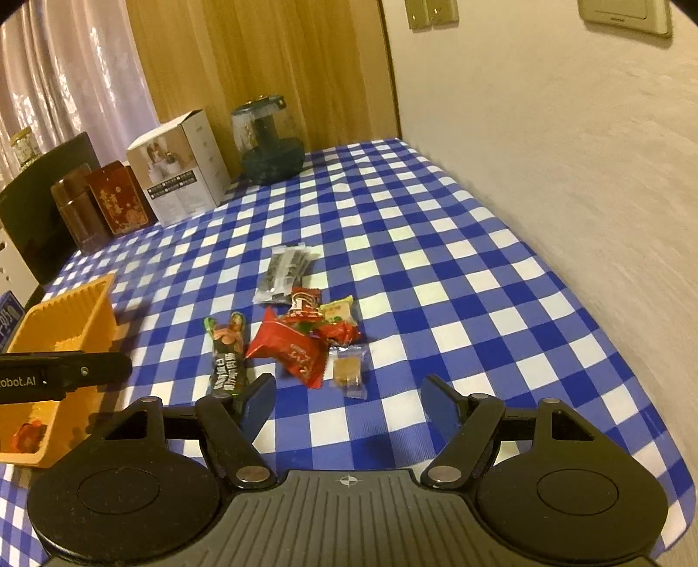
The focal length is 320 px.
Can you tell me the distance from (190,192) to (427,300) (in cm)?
48.0

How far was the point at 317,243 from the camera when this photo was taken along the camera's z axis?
40.3 centimetres

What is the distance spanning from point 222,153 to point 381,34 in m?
0.43

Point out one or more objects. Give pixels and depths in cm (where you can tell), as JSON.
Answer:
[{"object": "long green packet", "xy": [229, 353], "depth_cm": 26.4}, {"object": "clear-wrapped biscuit", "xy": [347, 371]}, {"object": "red packet", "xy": [292, 349], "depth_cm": 24.7}, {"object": "orange tray", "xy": [70, 314], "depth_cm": 34.7}, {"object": "small yellow packet", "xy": [336, 312], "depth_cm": 29.3}, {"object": "red snack", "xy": [29, 436]}]

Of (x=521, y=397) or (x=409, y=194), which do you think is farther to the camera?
(x=409, y=194)

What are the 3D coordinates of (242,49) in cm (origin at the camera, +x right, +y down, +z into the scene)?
(-21.1, -50.6, 48.0)

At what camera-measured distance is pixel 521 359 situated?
231 mm

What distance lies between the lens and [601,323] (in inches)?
9.10

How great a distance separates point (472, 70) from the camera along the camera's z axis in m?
0.31

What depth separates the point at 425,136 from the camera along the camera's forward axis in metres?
0.54

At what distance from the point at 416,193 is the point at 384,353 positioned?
287 millimetres

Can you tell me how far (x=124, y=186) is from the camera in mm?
521

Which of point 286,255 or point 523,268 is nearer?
point 523,268

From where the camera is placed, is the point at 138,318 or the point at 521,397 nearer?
the point at 521,397

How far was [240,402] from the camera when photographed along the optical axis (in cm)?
9.3

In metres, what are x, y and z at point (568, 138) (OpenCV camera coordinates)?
(0.192, -0.143, 0.208)

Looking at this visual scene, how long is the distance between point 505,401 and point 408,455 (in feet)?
0.26

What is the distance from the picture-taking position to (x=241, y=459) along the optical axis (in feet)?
0.20
